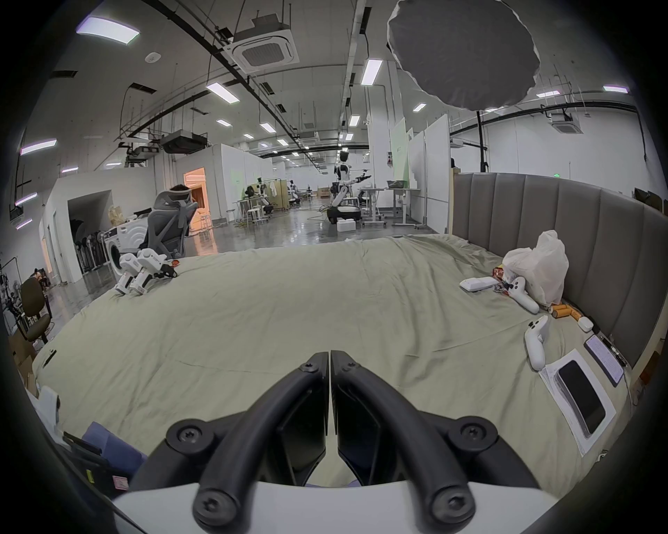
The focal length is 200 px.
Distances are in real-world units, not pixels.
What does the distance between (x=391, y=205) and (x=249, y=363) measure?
5.353 meters

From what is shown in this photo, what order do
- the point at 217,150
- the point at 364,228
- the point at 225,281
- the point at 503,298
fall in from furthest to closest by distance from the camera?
the point at 217,150
the point at 364,228
the point at 225,281
the point at 503,298

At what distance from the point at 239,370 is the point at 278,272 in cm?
43.7

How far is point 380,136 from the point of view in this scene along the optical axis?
490.9cm

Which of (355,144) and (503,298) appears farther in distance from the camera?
(355,144)

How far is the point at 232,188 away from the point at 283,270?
6.733m

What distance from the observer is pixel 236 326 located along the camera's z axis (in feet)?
1.321

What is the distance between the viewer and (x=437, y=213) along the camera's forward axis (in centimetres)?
270.7

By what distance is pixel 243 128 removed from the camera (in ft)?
18.720

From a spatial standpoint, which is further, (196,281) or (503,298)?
(196,281)

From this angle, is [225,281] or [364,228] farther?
[364,228]

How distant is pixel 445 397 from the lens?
21.5 cm

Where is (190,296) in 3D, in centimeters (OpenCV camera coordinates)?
(-48.3, 9.7, 54.8)

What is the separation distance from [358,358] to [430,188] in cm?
330.5

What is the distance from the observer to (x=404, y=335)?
0.350m

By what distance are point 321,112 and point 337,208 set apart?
4.956 metres

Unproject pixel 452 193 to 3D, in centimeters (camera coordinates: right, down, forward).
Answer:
(65.6, -41.1, 92.9)

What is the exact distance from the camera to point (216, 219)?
5.934 m

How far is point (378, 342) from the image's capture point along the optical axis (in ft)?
1.117

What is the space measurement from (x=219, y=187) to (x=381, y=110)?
5741 millimetres

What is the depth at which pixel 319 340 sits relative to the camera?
36.1cm

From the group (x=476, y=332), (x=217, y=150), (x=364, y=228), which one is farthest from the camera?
(x=217, y=150)

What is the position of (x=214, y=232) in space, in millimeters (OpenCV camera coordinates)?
(-3453, -1003, 4996)
